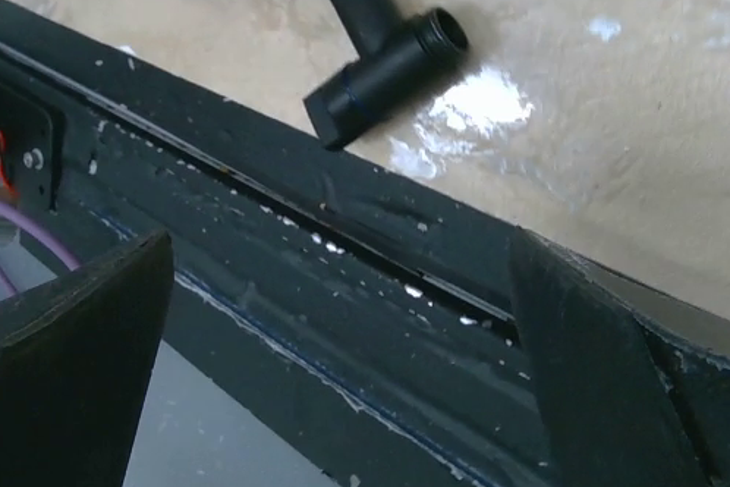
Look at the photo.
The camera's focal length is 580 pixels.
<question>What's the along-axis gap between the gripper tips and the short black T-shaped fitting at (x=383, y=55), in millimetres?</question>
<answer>The short black T-shaped fitting at (x=383, y=55) is 75 mm ahead.</answer>
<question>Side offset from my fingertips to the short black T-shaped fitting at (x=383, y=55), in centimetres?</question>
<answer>It's 1.5 cm right.</answer>
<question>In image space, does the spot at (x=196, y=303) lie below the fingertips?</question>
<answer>Yes.</answer>
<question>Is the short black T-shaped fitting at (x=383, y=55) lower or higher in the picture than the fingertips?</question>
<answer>In the picture, the short black T-shaped fitting at (x=383, y=55) appears higher than the fingertips.</answer>
